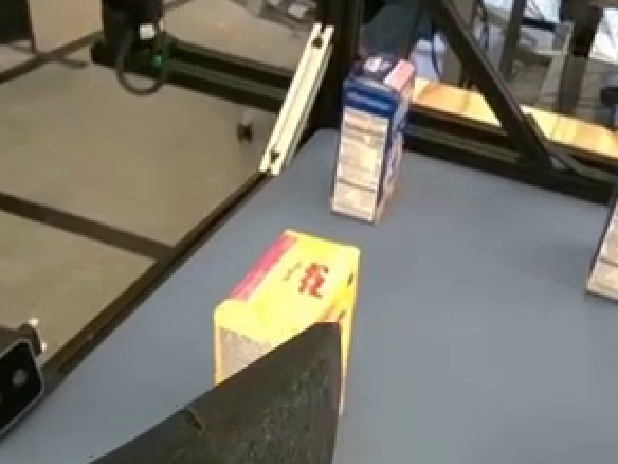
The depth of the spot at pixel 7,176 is 1.893 metres.
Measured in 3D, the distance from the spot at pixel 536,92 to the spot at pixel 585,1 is 2.152 metres.
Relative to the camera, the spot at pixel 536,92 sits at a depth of 2.314 metres.
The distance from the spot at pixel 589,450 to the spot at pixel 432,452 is 0.097 metres.
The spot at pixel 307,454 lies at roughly 0.088 metres from the camera.
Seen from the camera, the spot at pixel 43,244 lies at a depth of 1.673 metres.
